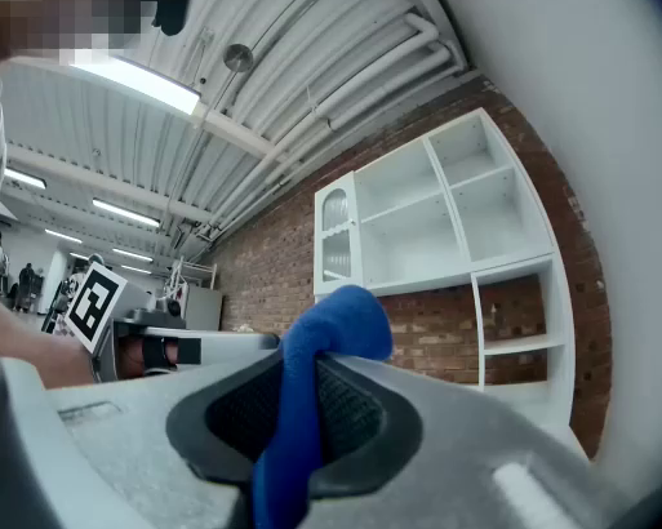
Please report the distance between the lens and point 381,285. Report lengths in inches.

32.1 in

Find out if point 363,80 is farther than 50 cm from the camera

yes

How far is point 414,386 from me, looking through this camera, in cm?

6.8 cm

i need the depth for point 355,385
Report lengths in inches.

2.8 in

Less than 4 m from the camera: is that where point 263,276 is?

yes

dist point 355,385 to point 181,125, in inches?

104.5 in

